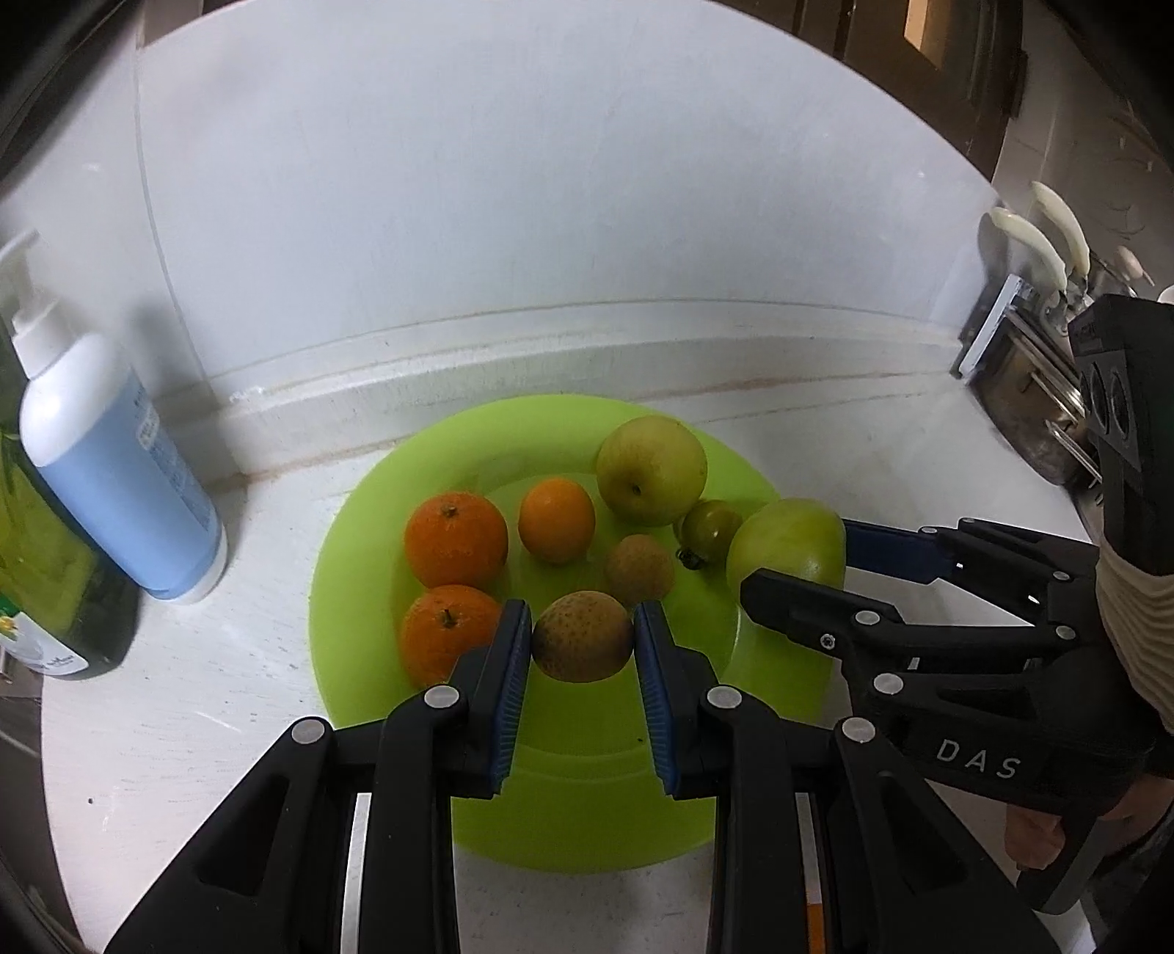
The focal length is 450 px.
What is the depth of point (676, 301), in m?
0.252
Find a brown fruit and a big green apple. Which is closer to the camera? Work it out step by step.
Brown fruit: pixel (585, 630), depth ~ 11.3 cm
Big green apple: pixel (650, 465), depth ~ 18.1 cm
Depths: 11.3 < 18.1
Closer: brown fruit
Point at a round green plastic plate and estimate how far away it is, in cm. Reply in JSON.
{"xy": [580, 803], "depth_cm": 12.7}
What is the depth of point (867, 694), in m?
0.077
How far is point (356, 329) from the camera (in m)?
0.194
